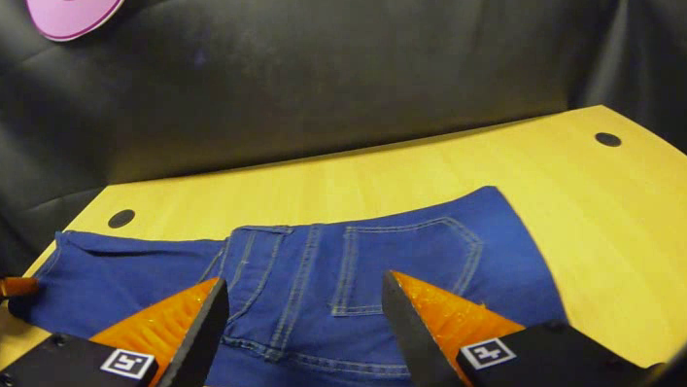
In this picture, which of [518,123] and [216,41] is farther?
[518,123]

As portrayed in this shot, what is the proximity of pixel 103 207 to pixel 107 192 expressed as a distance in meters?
0.073

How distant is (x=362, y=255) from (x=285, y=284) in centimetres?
7.7

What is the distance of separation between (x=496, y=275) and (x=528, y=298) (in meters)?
0.037

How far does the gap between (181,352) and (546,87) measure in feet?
2.155

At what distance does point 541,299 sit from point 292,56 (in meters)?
0.442

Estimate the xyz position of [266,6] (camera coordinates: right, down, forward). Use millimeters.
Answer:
(-100, -290, 345)

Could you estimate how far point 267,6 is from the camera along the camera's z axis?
345 millimetres

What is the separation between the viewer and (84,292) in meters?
0.258

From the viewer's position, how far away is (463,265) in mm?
241

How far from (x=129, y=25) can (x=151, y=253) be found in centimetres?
38.1

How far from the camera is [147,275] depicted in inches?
11.74

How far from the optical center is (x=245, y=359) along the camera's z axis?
0.206m

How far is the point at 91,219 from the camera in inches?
17.55

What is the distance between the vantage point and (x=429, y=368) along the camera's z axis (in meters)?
0.090

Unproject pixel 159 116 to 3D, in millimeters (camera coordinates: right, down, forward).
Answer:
(-302, -137, 432)

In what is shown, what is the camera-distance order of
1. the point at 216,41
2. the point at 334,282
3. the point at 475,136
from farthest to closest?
the point at 475,136 → the point at 216,41 → the point at 334,282

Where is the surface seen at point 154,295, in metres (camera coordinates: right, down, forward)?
(-0.193, 0.132, 0.271)

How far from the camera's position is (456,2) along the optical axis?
1.206 feet

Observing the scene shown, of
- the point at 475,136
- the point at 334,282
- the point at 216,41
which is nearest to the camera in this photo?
the point at 334,282

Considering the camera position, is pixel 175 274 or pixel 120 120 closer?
pixel 175 274

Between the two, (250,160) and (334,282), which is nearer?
(334,282)

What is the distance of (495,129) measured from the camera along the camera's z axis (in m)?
0.513
